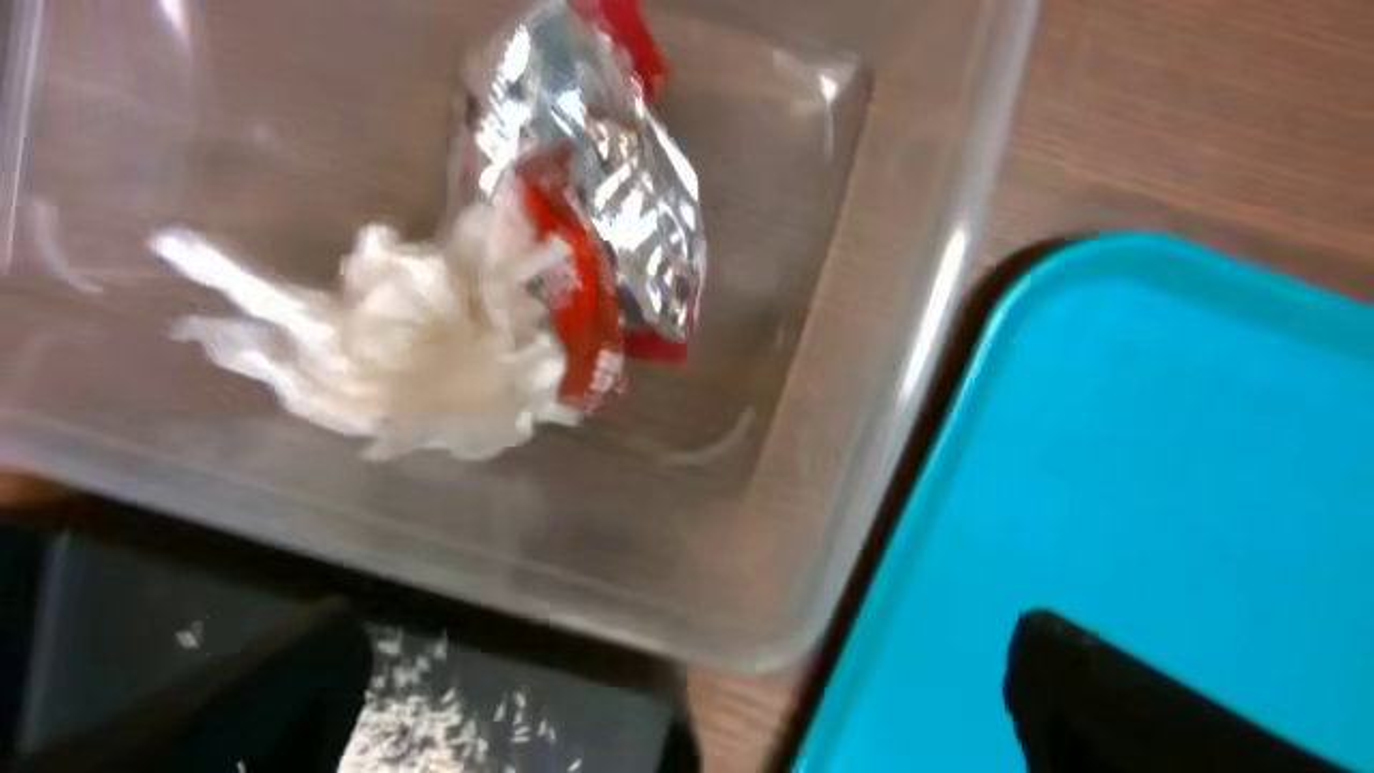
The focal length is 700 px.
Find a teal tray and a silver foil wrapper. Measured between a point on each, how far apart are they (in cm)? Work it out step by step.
Teal tray: at (1143, 497), depth ≈ 25.1 cm
Silver foil wrapper: at (554, 106), depth ≈ 20.2 cm
Gap in the image plane ≈ 23.7 cm
Depth gap = 25.1 − 20.2 = 4.9 cm
Straight-line distance = √(gap in the image plane² + depth gap²) = √(23.7² + 4.9²) = 24.2 cm
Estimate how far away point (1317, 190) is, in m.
0.239
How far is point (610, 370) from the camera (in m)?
0.230
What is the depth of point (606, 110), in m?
0.203
